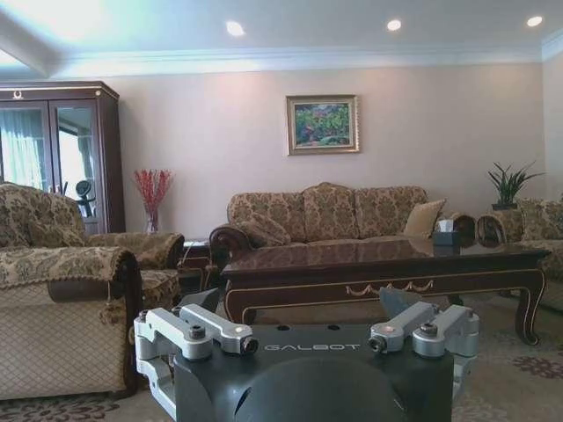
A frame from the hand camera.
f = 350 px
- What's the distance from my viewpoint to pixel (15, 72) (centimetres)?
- 337.5 cm
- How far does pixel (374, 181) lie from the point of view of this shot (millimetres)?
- 3727 mm
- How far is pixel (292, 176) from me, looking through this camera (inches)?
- 144.8 in
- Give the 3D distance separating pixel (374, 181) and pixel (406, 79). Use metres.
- 1.168 m
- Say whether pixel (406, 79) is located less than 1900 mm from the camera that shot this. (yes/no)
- no
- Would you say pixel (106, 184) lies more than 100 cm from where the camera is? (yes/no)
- yes
